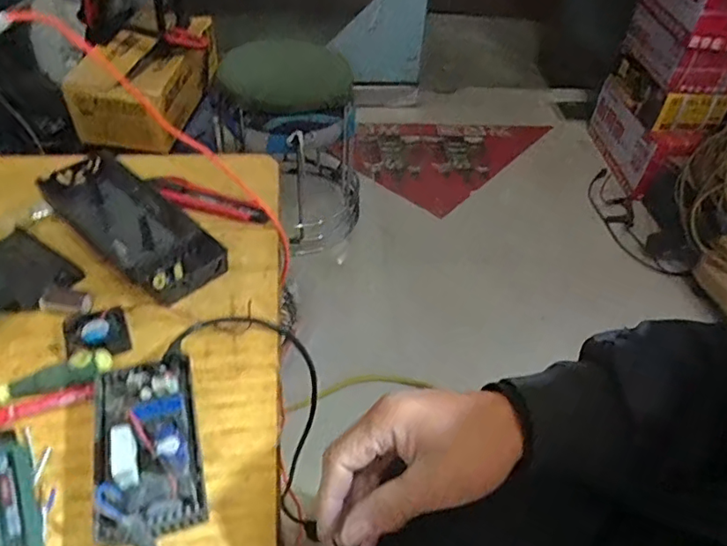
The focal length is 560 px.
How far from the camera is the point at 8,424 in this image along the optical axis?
45.1 cm

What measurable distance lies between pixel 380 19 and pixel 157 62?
659mm

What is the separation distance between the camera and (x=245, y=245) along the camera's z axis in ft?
1.979

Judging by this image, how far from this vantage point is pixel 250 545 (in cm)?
40.3

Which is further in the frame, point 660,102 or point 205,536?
point 660,102

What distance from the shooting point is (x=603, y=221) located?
4.888 feet

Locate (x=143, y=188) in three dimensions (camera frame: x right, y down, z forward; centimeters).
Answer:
(-23.4, -9.1, 60.8)

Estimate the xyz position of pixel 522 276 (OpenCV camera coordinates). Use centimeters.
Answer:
(42.5, 0.9, 145.8)

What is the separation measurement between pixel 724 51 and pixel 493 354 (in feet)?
3.107

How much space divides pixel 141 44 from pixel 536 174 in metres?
1.073

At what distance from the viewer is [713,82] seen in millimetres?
1385

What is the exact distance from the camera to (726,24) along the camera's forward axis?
3.883 feet

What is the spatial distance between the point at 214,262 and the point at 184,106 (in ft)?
2.891

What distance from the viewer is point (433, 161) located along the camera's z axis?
5.347 feet

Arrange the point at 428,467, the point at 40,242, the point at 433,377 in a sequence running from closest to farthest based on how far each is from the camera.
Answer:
the point at 428,467 → the point at 40,242 → the point at 433,377

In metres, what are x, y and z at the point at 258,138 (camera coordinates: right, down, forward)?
(-0.215, -0.278, 1.153)

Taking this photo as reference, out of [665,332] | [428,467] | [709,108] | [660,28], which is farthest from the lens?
[709,108]

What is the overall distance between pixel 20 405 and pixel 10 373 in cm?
4.2

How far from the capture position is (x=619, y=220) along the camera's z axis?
147.9 cm

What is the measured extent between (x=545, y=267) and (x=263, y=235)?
101.6 cm

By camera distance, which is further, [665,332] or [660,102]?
[660,102]

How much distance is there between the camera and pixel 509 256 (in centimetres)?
147.0

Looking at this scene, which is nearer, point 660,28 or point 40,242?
point 40,242
